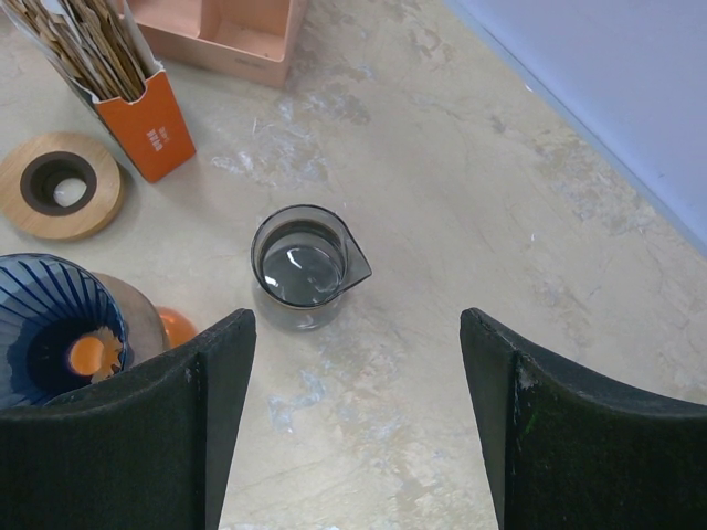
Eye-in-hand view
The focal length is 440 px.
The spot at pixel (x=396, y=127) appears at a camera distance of 47 cm.
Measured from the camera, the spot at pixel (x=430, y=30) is 51 cm away.
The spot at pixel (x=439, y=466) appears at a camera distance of 41 cm.
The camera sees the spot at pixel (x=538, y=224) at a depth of 48 cm.
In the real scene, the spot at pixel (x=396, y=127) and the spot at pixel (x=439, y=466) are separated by 35 cm, point to point.
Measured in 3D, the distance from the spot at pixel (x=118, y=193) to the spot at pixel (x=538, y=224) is 42 cm.
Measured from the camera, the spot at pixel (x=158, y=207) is 41 cm away.
